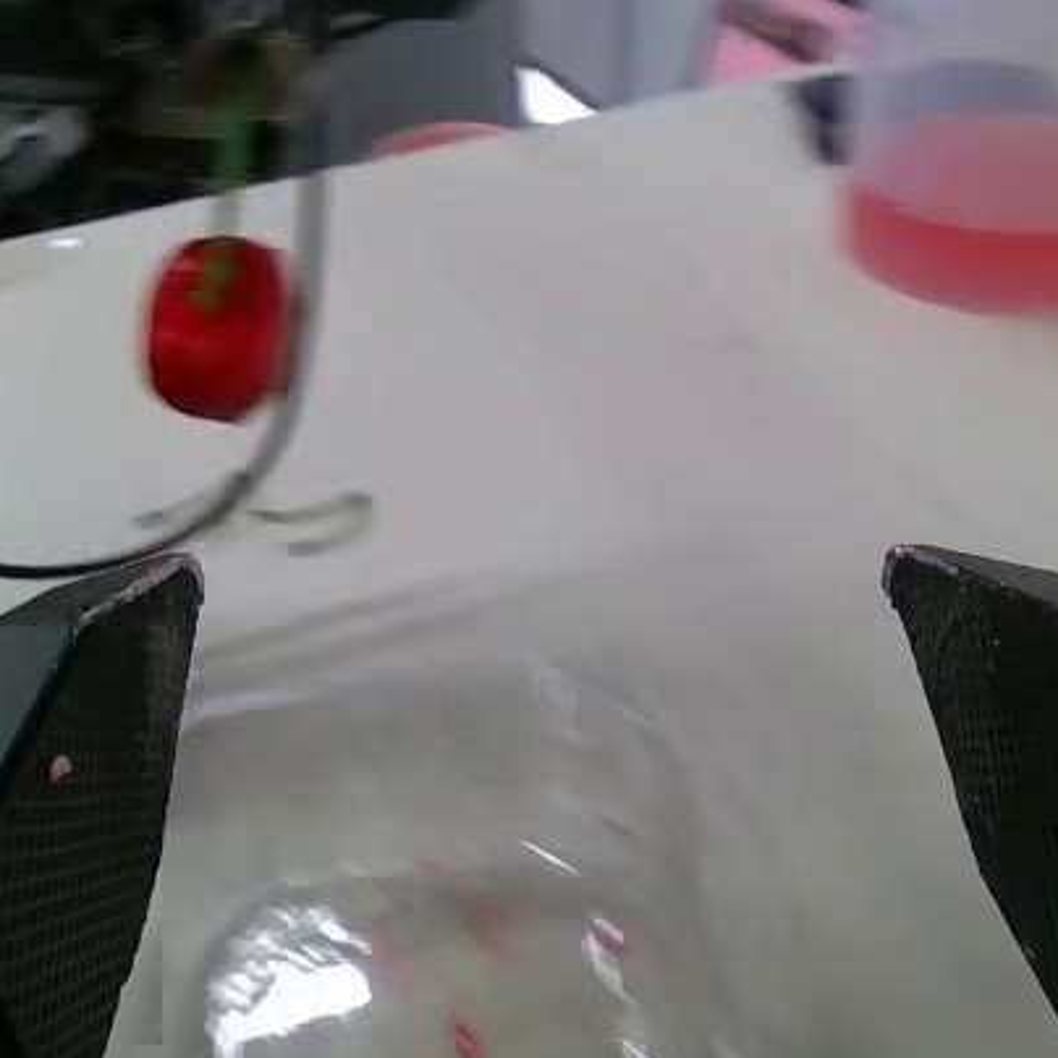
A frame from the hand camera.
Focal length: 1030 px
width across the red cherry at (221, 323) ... 2 cm
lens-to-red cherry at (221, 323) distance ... 16 cm
